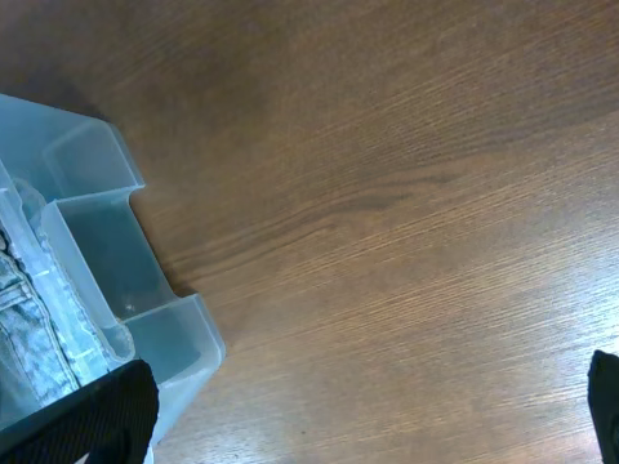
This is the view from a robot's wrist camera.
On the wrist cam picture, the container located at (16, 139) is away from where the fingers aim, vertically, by 0.6cm up.
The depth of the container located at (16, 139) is 30.1cm.
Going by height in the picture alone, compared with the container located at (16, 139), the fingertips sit lower.
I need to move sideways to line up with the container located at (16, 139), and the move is 24.7cm left.
